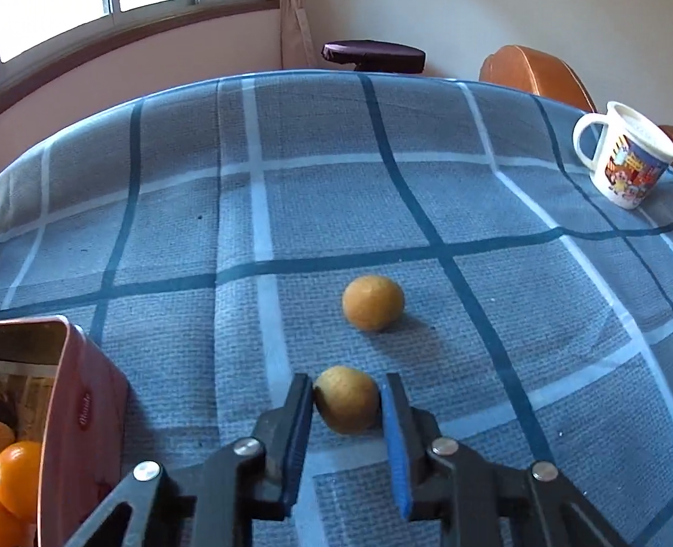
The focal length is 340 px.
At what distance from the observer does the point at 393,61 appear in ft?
5.154

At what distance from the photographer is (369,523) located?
0.096 meters

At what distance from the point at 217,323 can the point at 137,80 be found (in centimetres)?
133.6

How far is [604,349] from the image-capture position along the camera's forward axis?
0.144 meters

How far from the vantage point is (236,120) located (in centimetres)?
24.7

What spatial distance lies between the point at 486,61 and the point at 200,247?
198.0 cm

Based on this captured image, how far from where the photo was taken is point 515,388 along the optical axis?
0.135 metres

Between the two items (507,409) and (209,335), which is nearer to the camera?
(507,409)

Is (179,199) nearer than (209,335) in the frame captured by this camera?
No

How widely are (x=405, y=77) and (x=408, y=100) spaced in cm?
3.7

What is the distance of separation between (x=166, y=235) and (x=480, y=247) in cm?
20.8

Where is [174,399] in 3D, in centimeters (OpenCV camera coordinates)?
(-7.3, 5.5, 12.8)

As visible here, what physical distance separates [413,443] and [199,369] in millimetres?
105

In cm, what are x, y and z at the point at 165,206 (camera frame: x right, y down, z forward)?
(-12.7, -5.2, 22.1)

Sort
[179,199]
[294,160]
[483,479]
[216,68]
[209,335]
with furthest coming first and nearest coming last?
1. [216,68]
2. [294,160]
3. [179,199]
4. [209,335]
5. [483,479]

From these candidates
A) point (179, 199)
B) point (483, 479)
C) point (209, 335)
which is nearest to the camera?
point (483, 479)

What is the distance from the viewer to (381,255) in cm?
19.1

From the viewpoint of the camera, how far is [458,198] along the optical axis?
0.769ft

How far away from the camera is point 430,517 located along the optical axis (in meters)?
0.060

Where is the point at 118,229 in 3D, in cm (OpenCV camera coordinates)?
(-16.1, -3.5, 20.7)

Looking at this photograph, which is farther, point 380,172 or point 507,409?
point 380,172

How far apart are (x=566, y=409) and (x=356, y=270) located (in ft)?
0.445

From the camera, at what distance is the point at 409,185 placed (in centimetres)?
24.3
